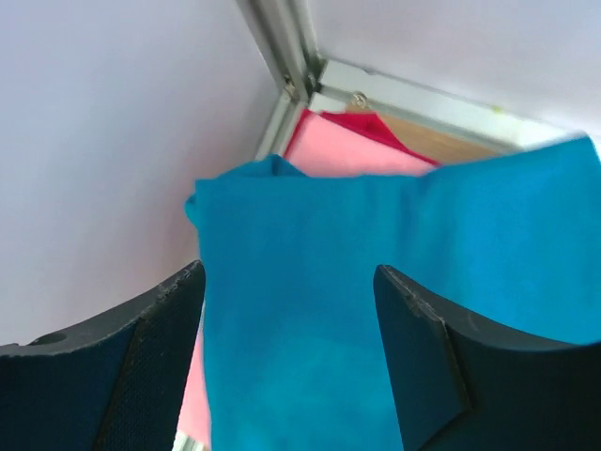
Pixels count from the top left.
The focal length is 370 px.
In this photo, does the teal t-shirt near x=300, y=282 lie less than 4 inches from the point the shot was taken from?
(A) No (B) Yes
(A) No

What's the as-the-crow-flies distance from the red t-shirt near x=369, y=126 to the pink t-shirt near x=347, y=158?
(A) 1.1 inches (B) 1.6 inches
(B) 1.6 inches

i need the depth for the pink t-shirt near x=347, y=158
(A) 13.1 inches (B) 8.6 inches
(B) 8.6 inches

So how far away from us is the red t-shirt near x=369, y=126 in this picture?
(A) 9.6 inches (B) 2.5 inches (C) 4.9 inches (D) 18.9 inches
(A) 9.6 inches

